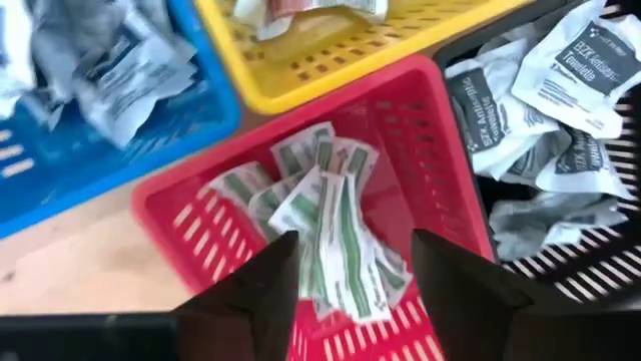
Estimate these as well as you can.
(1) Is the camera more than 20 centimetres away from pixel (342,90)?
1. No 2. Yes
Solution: 1
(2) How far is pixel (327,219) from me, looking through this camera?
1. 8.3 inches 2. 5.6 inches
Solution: 2
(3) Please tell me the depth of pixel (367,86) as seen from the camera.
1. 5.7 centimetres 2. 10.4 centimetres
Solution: 2
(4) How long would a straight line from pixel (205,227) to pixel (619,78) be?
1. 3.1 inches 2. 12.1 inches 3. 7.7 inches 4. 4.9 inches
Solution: 3
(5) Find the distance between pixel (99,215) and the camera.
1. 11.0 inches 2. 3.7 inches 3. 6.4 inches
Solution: 3
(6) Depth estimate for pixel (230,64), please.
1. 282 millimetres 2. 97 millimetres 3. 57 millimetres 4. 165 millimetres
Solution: 2
